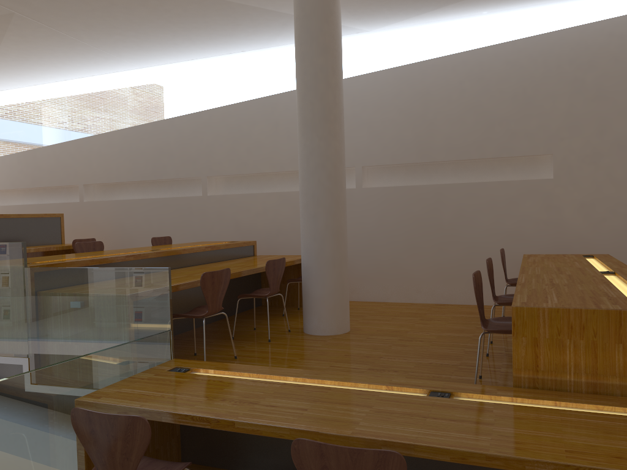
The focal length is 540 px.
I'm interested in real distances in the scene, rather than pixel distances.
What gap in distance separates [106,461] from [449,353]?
105 inches

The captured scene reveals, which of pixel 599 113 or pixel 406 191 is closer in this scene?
pixel 599 113

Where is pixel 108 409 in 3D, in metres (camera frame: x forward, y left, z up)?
(2.46, 0.93, -0.79)

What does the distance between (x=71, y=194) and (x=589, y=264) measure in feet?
24.4

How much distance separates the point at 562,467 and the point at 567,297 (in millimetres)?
1146

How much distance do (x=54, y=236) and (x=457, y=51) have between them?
563cm

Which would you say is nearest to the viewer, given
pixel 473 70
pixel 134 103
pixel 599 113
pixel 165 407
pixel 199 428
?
pixel 165 407

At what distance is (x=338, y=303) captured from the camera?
481cm

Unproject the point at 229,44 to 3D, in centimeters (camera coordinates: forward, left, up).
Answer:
(685, 105, 241)

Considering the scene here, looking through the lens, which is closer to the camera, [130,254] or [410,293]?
[130,254]

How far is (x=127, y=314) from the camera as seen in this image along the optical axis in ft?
10.9

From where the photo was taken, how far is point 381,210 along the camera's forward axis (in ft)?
21.3

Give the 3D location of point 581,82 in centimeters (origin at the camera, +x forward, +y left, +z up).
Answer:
(563, -279, 158)

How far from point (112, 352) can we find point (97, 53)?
5.56 m

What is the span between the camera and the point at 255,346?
14.7 feet

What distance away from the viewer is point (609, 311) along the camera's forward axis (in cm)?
238

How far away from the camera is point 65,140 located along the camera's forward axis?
8.47 metres

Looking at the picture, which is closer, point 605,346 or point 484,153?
point 605,346

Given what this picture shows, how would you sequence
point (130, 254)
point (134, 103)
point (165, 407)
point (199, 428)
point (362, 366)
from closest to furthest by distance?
point (165, 407) → point (199, 428) → point (362, 366) → point (130, 254) → point (134, 103)

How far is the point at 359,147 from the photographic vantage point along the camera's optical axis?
6.56 meters

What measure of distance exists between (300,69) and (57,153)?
17.2 feet

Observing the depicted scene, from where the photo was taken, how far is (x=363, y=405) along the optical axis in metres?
2.34

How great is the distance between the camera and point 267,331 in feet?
16.5
